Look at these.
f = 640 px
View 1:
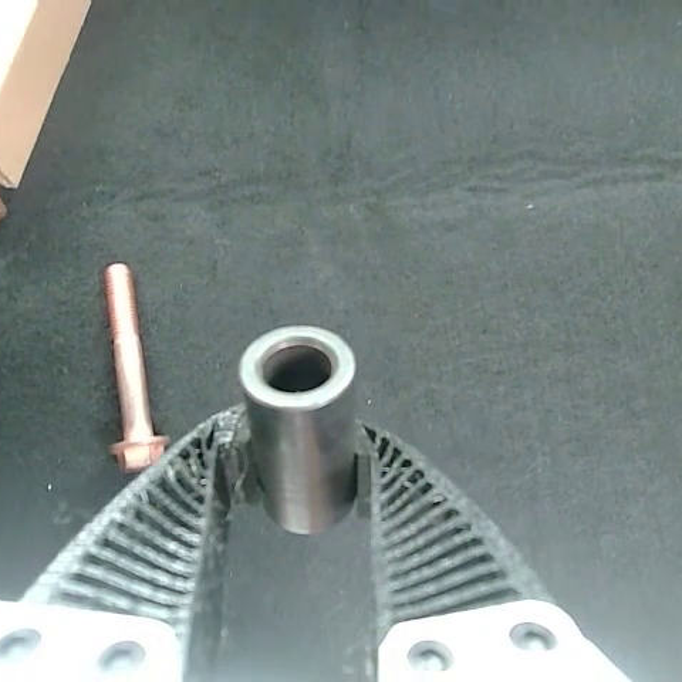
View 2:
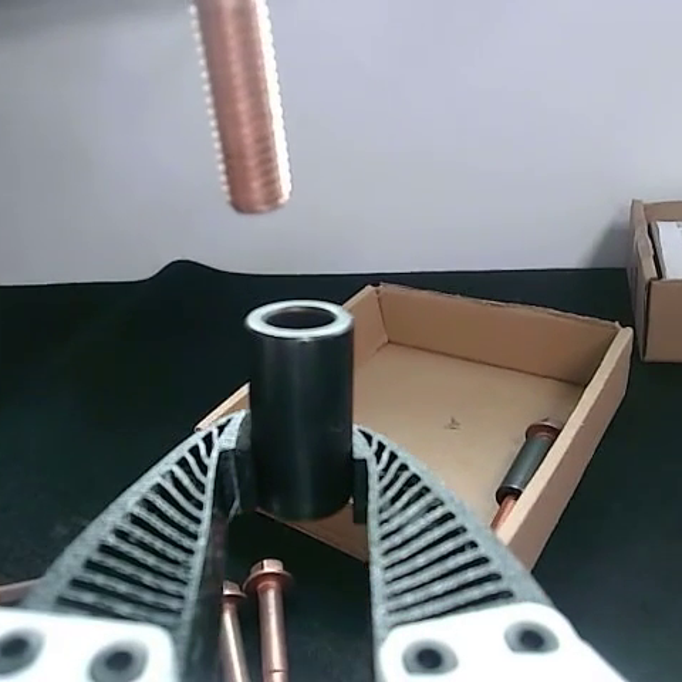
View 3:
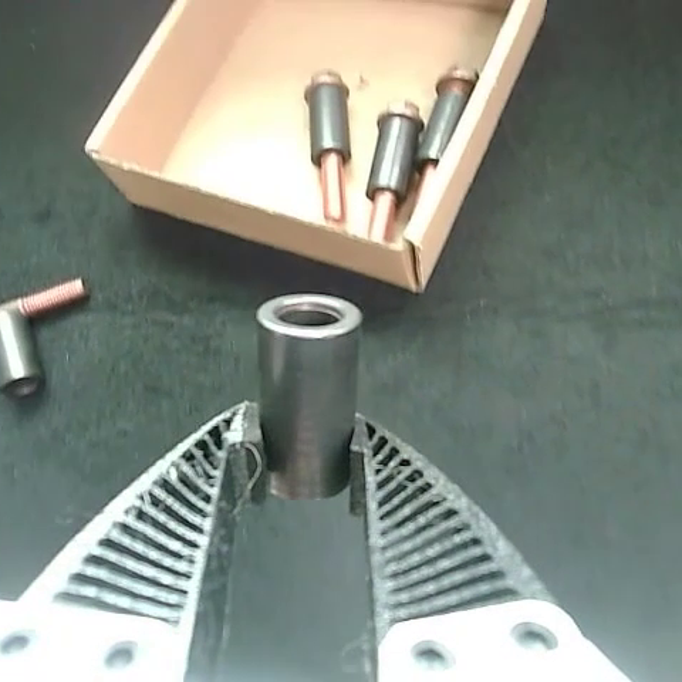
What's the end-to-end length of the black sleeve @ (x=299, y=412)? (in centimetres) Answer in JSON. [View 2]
{"result_cm": 4.2}
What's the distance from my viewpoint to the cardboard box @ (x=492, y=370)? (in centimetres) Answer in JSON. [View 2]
{"result_cm": 37.0}
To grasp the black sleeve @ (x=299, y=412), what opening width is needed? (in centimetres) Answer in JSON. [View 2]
{"result_cm": 1.9}
